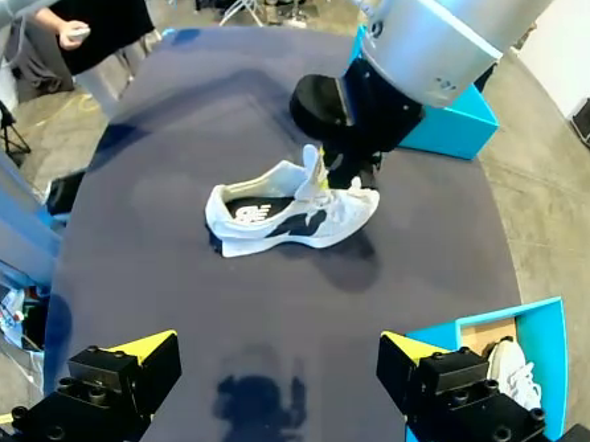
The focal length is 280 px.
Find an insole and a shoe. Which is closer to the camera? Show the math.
Insole: pixel (252, 208), depth ≈ 43.9 cm
Shoe: pixel (240, 230), depth ≈ 38.9 cm
Depths: 38.9 < 43.9
Answer: shoe
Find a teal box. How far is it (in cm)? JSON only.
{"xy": [461, 129], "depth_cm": 49.9}
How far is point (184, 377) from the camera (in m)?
0.365
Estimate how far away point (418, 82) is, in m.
0.160
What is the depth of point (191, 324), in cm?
39.9
